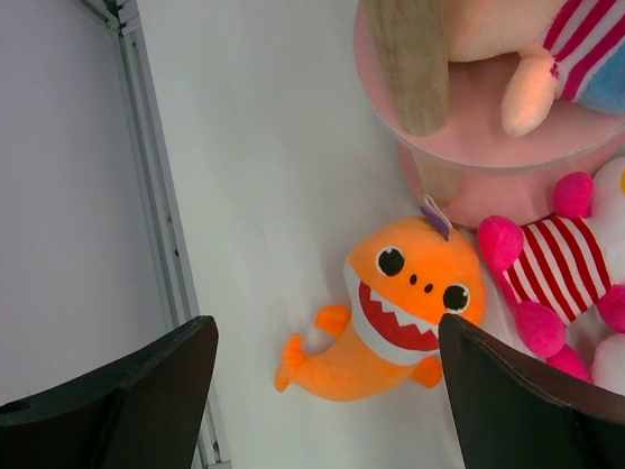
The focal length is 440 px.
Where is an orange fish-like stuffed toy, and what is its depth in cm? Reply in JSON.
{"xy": [413, 272], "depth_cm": 33.5}
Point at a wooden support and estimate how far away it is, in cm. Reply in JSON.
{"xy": [405, 27], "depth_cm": 15.6}
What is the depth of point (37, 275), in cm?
41.1
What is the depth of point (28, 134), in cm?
44.7
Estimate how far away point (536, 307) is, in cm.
33.9
